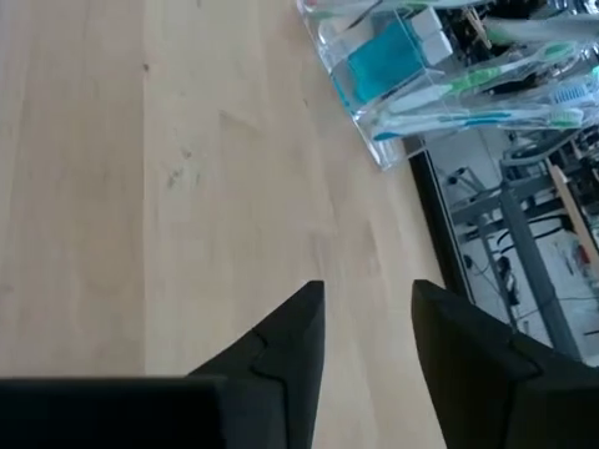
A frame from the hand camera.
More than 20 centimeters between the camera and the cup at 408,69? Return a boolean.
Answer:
true
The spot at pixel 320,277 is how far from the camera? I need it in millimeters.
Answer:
251
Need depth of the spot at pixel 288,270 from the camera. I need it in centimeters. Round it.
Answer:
23
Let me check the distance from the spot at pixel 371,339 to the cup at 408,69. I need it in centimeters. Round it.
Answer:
23
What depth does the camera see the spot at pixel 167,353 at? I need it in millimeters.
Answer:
163
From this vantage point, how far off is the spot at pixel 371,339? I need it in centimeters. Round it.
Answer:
26
